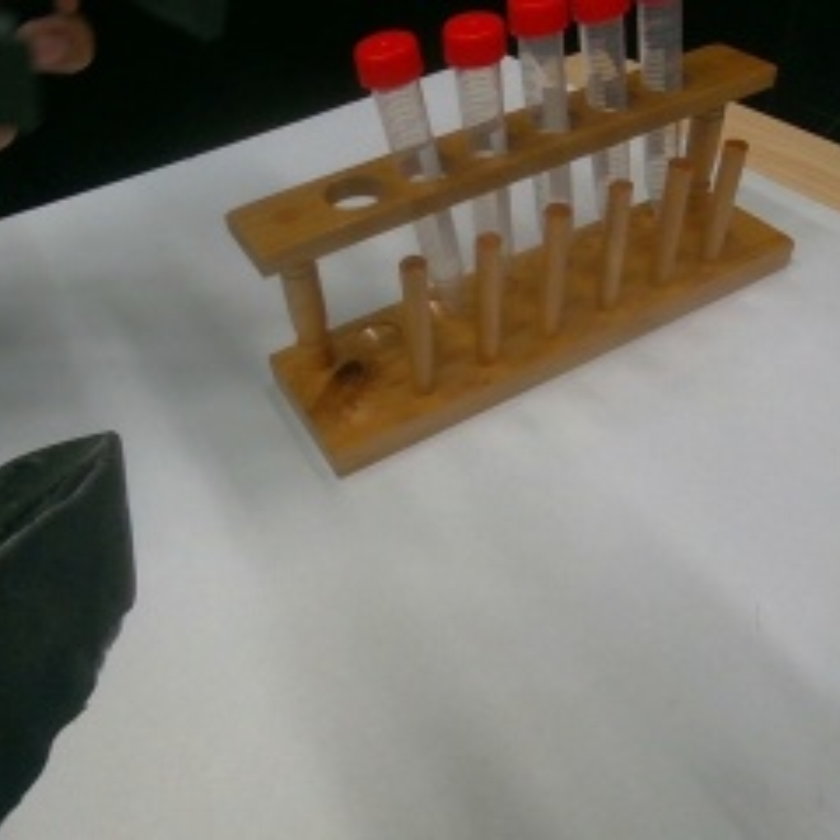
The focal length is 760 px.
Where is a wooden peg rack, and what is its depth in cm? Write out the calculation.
Pixel: (383, 376)
Edge pixels: (298, 338), (740, 172)
Span in the image = √((740 − 298)² + (338 − 172)²) = 472 px
Real span ≈ 19.3 cm
Distance from the camera = focal length × real span ÷ span in the image = 760 × 19.3 ÷ 472 = 31.1 cm
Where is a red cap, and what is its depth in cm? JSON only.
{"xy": [390, 61], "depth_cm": 25.1}
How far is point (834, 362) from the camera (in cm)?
31.6
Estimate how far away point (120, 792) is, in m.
0.216
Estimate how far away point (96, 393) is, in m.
0.339
